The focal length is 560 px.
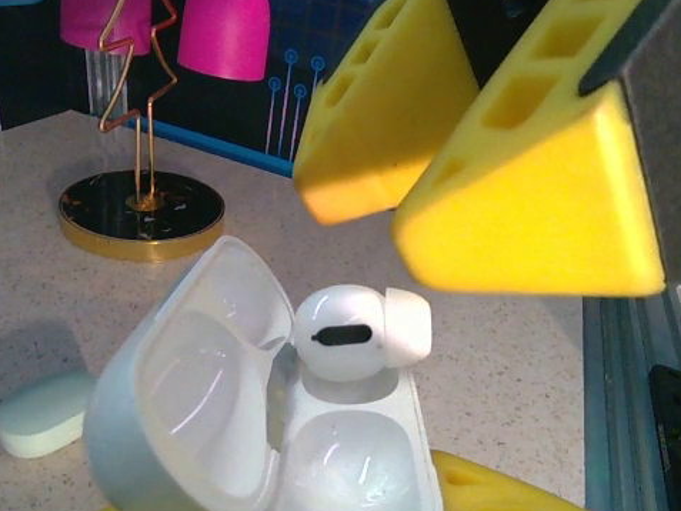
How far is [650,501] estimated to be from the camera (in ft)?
1.191

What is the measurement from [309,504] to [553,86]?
2.54 inches

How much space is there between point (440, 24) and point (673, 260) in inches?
3.35

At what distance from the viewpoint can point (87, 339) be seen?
40.2 centimetres

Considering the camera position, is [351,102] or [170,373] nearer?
[170,373]

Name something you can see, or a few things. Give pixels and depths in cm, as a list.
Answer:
- white charging case (347, 508): 6.3 cm

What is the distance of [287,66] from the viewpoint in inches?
28.07

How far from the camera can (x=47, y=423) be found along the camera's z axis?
12.03 inches

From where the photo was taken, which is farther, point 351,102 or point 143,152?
point 143,152

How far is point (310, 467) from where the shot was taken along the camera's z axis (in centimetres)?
6.7

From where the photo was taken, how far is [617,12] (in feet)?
0.246

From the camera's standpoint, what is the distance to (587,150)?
7.0 cm

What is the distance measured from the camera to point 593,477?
38.0cm

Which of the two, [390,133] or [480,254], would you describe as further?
[390,133]

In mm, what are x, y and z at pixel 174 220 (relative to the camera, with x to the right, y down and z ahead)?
(-157, -33, 527)

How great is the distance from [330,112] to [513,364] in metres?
0.372

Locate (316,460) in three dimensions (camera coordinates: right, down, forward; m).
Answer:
(-0.003, 0.025, 0.068)

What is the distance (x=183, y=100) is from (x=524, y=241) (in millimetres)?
782
